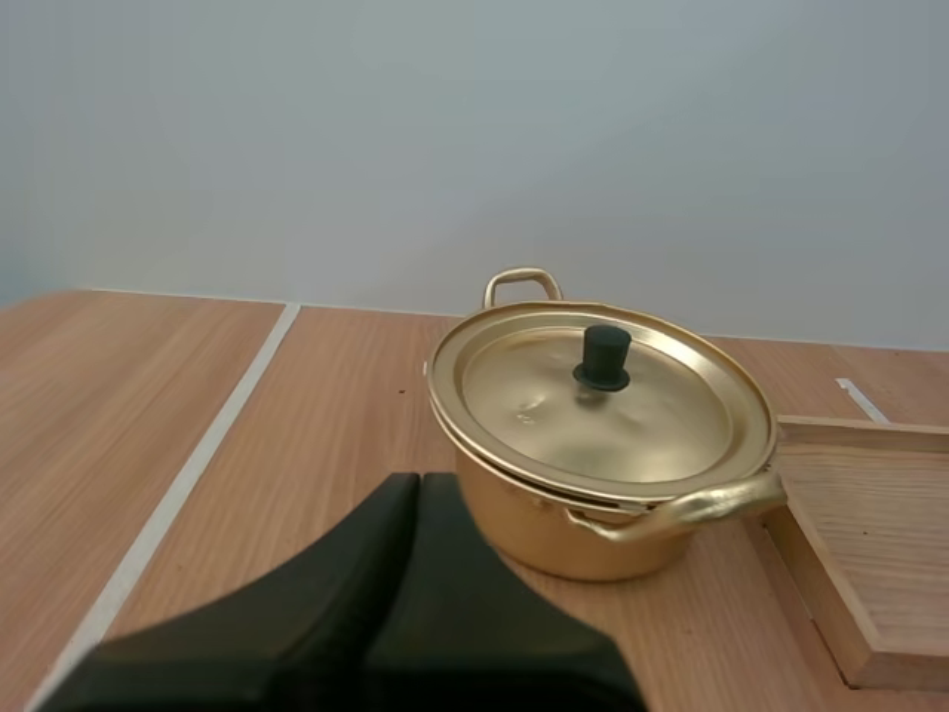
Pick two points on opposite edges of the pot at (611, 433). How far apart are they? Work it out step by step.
Actual size ~ 18.8 cm
Edges: (517, 269), (674, 559)
Apparent size = sqrt((674 - 517)**2 + (559 - 269)**2) = 330 px
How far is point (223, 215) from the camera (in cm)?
45.5
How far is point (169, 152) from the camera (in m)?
0.430
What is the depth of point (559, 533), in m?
0.248
